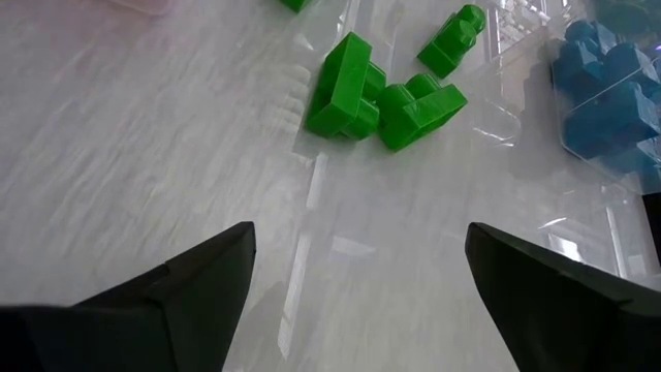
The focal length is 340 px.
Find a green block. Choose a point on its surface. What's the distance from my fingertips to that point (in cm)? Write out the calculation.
Where the fingertips would meet: at (360, 244), depth ≈ 10.9 cm
Green block: at (343, 113), depth ≈ 19.3 cm
Forward = object depth - fingertip depth = 19.3 - 10.9 = 8.4 cm
Right of the fingertips ≈ -0.1 cm
Down from the fingertips ≈ -6.1 cm
Distance = √(forward² + right² + down²) = √(8.4² + (-0.1)² + (-6.1)²) = 10.4 cm
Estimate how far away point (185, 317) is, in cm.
6.5
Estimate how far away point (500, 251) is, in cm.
8.9
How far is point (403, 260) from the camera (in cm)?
21.2
